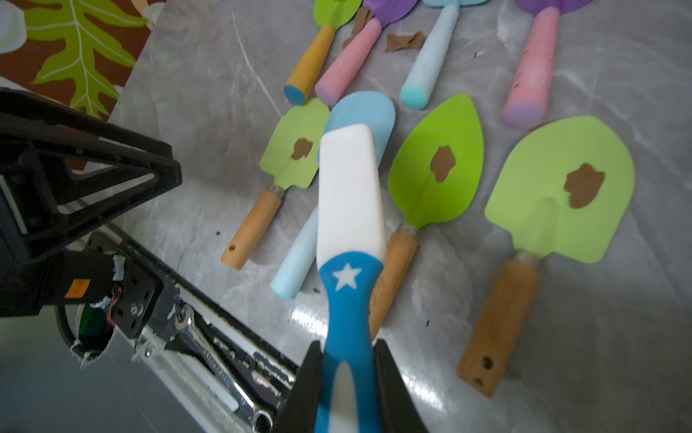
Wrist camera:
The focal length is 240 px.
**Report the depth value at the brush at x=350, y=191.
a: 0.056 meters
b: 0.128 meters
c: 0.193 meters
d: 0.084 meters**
b: 0.128 meters

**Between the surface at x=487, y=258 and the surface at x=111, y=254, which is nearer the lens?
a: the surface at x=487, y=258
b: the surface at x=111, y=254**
a: the surface at x=487, y=258

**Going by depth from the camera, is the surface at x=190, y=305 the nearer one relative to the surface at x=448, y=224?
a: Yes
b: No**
b: No

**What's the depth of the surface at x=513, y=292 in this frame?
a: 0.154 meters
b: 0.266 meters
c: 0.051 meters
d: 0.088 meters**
a: 0.154 meters

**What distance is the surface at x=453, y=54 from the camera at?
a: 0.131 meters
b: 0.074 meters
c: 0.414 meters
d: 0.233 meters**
d: 0.233 meters

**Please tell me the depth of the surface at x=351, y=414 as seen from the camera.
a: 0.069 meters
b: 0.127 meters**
a: 0.069 meters

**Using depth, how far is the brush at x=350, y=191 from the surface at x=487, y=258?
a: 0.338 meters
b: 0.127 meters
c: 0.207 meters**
b: 0.127 meters

